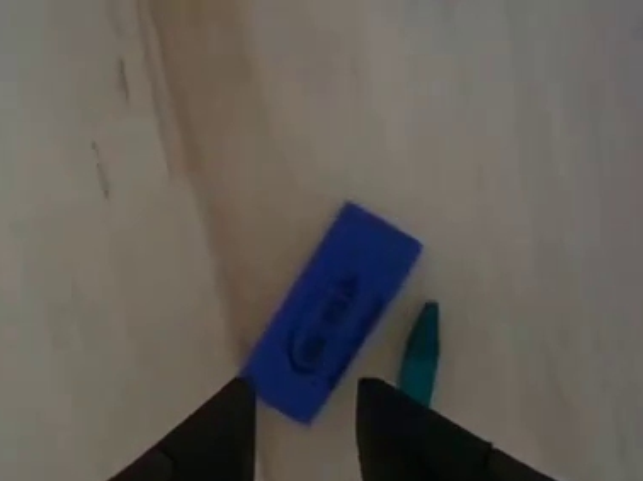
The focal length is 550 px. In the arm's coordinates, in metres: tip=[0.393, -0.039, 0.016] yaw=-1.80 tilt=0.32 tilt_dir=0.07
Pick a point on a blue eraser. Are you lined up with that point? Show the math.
Blue eraser: pixel (330, 333)
Going straight down, the gripper lands at: (317, 389)
Offset right in the image ≈ 0.003 m
Offset up in the image ≈ 0.013 m
Image right, in the arm's axes = (cos(yaw), sin(yaw)) = (cos(-1.80), sin(-1.80)) = (-0.227, -0.974)
Image up, in the arm's axes = (-sin(yaw), cos(yaw)) = (0.974, -0.227)
Move = offset right * image right + offset up * image up = 0.003 * (-0.227, -0.974) + 0.013 * (0.974, -0.227) = (0.012, -0.006) m
New position = tip + move = (0.393, -0.039) + (0.012, -0.006) = (0.405, -0.045) m
Distance to move = sqrt(0.012^2 + (-0.006)^2) = 0.013 m
Lined up (within 0.02 m)? 0.013 < 0.02, so yes
